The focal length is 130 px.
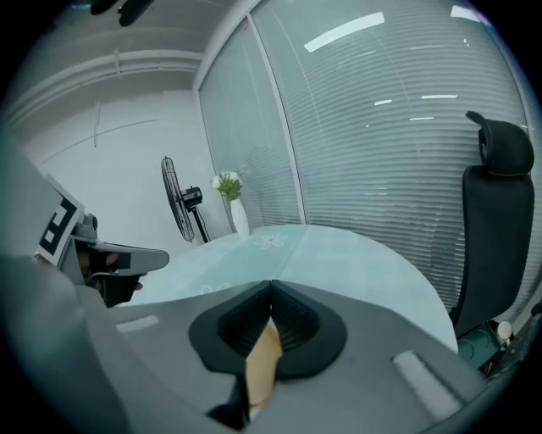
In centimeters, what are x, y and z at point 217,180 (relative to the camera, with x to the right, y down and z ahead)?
(-24.6, -16.2, 54.9)

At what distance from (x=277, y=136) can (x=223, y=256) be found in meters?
0.692

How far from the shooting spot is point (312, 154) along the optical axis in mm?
577

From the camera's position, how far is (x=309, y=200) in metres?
0.680

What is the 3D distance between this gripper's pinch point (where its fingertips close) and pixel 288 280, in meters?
0.269

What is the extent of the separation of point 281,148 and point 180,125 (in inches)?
59.42

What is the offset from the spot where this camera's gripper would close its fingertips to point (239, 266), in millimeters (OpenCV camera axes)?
(-109, 130, 338)

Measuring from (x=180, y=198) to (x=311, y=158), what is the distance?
0.908 m

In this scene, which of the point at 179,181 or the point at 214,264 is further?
the point at 179,181

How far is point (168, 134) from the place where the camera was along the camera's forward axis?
1154mm

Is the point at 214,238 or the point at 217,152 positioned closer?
the point at 217,152

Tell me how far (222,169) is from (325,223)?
1.172 meters

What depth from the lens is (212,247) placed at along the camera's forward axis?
2.104 ft

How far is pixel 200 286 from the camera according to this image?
363mm

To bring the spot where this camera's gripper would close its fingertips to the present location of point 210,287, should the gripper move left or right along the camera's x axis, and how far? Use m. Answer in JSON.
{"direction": "left", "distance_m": 0.185}

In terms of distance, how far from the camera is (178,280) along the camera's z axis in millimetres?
398

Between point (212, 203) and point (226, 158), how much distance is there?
23.38 inches

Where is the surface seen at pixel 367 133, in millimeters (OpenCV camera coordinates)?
(374, -321, 373)

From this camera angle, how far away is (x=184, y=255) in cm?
60.5

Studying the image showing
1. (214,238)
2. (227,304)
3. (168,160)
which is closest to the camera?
(227,304)

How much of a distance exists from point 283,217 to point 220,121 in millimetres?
1092

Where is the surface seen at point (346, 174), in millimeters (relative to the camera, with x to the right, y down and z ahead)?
(329, -184, 496)

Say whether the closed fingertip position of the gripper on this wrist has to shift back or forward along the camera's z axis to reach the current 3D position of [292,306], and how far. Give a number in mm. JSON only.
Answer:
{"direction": "back", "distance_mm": 31}

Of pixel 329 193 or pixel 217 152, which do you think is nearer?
pixel 329 193

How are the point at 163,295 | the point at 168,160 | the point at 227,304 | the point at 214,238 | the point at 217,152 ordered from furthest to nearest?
the point at 214,238, the point at 217,152, the point at 168,160, the point at 163,295, the point at 227,304

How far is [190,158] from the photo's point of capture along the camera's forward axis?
4.347 feet

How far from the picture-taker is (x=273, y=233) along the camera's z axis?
26.41 inches
